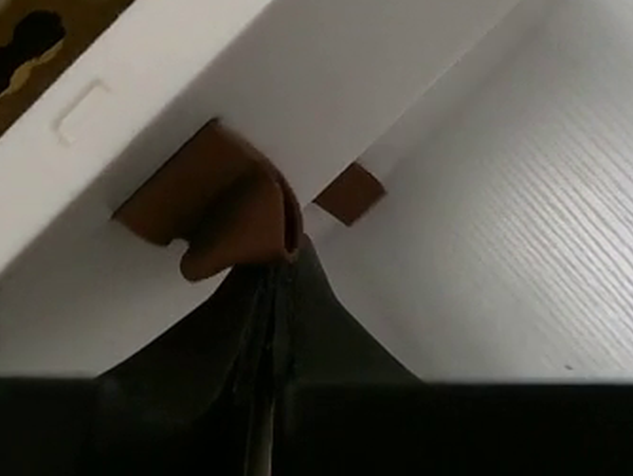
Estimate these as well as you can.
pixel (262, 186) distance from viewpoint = 122 millimeters
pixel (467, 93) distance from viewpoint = 306 millimeters
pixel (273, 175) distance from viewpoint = 124 millimeters
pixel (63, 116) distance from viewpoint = 101 millimeters
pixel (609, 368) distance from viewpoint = 285 millimeters
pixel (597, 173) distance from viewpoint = 290 millimeters
